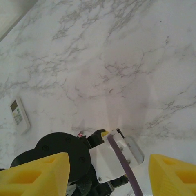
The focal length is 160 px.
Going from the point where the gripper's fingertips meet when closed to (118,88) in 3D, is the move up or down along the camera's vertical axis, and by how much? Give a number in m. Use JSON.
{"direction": "up", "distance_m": 0.058}

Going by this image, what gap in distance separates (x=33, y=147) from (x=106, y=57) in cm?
36.0

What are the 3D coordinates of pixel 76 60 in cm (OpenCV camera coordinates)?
(-5.7, -9.8, 42.8)

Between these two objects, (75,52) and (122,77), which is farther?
(75,52)

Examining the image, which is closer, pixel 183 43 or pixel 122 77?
pixel 183 43

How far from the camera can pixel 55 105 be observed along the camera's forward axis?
46.4cm

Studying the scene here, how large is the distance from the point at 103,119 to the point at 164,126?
0.444 feet

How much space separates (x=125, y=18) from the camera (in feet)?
1.151

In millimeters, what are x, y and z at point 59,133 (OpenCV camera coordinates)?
(-42, 39, 180)

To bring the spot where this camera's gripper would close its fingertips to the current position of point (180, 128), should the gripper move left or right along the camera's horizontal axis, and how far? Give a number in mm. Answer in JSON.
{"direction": "right", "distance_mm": 139}

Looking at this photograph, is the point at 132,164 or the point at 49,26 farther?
the point at 49,26

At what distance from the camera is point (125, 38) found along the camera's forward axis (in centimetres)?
34.8

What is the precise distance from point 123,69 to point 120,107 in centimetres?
8.2

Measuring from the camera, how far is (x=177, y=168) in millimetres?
69

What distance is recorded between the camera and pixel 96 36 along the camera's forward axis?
1.295ft

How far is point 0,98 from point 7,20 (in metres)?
0.296

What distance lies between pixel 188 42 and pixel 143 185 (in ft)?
0.921

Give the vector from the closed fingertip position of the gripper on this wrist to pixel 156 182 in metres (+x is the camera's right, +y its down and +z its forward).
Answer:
(0.023, 0.006, -0.014)

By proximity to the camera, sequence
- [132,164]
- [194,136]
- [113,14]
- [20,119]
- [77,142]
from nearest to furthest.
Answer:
[77,142] < [132,164] < [194,136] < [113,14] < [20,119]

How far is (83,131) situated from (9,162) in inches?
14.29

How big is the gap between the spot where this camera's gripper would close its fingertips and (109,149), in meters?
0.138

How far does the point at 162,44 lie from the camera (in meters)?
0.301

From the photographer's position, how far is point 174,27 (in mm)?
290

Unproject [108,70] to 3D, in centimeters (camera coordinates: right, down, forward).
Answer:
(2.5, -6.4, 36.8)

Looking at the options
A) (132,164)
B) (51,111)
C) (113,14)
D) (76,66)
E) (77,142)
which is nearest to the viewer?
(77,142)

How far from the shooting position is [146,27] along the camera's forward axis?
12.67 inches

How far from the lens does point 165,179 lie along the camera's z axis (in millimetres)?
66
